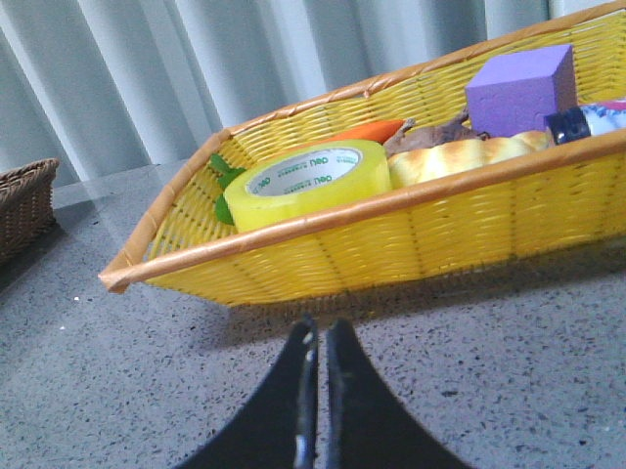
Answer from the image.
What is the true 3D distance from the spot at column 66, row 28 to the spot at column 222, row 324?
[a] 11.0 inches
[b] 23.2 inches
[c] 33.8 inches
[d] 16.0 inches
b
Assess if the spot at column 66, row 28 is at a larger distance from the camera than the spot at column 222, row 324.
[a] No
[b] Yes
b
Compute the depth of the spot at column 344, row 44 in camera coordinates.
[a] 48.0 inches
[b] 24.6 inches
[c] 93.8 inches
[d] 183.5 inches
b
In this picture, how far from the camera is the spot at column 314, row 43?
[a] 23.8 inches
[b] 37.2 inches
a
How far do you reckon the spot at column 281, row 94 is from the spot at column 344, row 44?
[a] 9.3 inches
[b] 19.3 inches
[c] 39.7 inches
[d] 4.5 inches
d
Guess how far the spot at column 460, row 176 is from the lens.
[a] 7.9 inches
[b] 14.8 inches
a
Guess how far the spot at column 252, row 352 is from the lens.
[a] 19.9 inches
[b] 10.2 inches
b
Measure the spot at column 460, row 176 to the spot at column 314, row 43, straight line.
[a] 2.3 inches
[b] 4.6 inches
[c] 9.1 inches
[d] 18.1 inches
d
